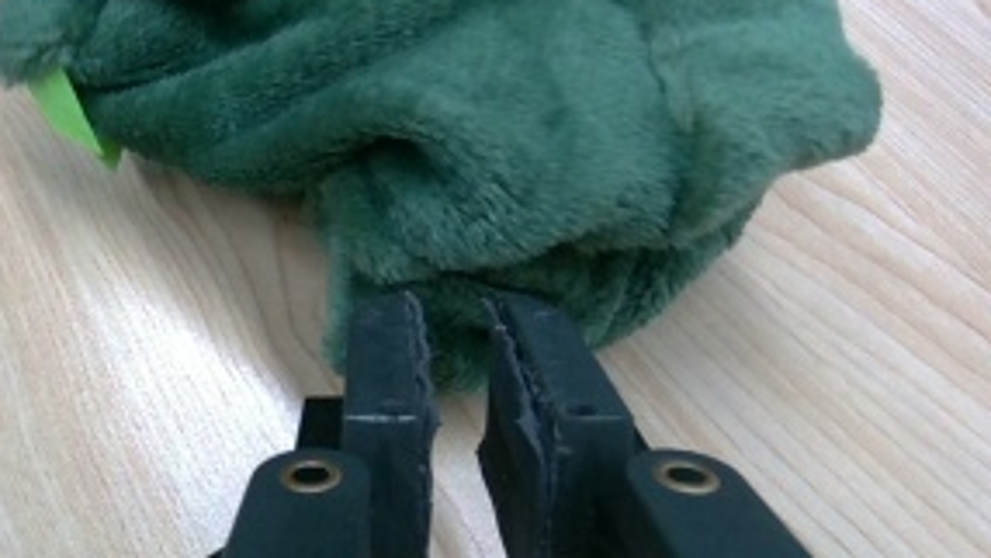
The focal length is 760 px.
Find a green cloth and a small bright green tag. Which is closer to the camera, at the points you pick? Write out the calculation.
Green cloth: at (528, 74), depth ≈ 11.0 cm
Small bright green tag: at (53, 91), depth ≈ 13.2 cm
Comparison: 11.0 < 13.2
Closer to the camera: green cloth
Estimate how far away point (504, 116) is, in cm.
10.6
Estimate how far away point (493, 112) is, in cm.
10.6
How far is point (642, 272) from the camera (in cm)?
12.5
